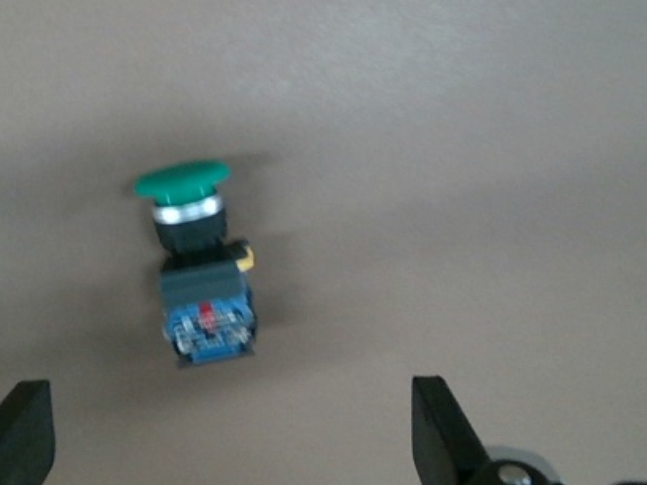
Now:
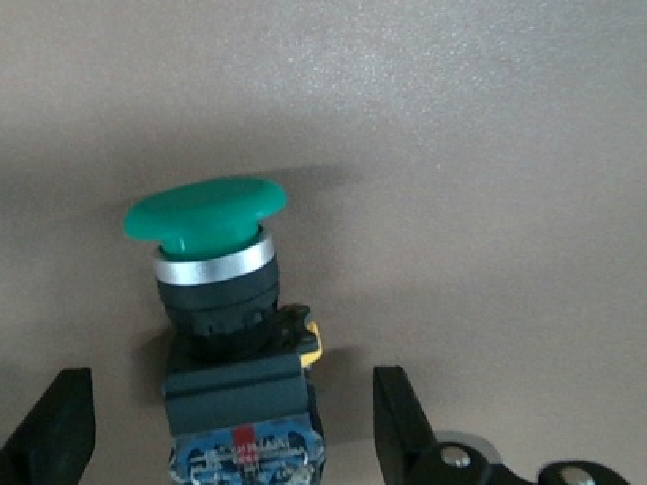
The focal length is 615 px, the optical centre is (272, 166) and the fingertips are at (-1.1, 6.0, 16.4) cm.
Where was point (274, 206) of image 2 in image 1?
[222, 177]
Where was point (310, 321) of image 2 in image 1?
[246, 245]
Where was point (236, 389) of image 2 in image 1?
[200, 282]
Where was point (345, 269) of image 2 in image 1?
[272, 217]
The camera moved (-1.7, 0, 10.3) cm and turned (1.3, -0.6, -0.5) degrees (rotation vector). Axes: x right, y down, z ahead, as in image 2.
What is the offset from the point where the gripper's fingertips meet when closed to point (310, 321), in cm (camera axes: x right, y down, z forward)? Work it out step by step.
In image 1: (246, 245)
Lens distortion: small
With the camera's turn undone = (246, 245) rotated by (-1.3, 0.6, 0.5) degrees = (252, 259)
Disparity in y = 259 - 321 = -62 px
Pixels from centre = 259 - 166 = 93 px
Depth = (focal length * move down - pixels from centre * move ahead) / disparity = (615 * 0 - 93 * 10.3) / (-62) = (0 - 957.9) / (-62) = -957.9 / (-62) = 15.4 cm
Right of the camera = (x - centre x) * depth / focal length = (310 - 272) * 15.4 / 615 = 1.0 cm
Down from the camera = (y - centre y) * depth / focal length = (321 - 166) * 15.4 / 615 = 3.9 cm
From the fingertips = (right, down, depth) - fingertips = (1.0, 3.9, 15.4) - (-1.1, 6.0, 16.4) = (2.1, -2.1, -1.0) cm
Between the fingers? no
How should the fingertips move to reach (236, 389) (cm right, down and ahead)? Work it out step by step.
In image 1: (200, 282)
Lens distortion: small
With the camera's turn undone = (200, 282) rotated by (-1.3, 0.6, 0.5) degrees = (205, 296)
Disparity in y = 296 - 389 = -93 px
Pixels from centre = 296 - 166 = 130 px
Depth = (focal length * move down - pixels from centre * move ahead) / disparity = (615 * 0 - 130 * 10.3) / (-93) = (0 - 1339) / (-93) = -1339 / (-93) = 14.4 cm
Right of the camera = (x - centre x) * depth / focal length = (236 - 272) * 14.4 / 615 = -0.8 cm
Down from the camera = (y - centre y) * depth / focal length = (389 - 166) * 14.4 / 615 = 5.2 cm
From the fingertips = (right, down, depth) - fingertips = (-0.8, 5.2, 14.4) - (-1.1, 6.0, 16.4) = (0.3, -0.8, -2.0) cm
Between the fingers? yes
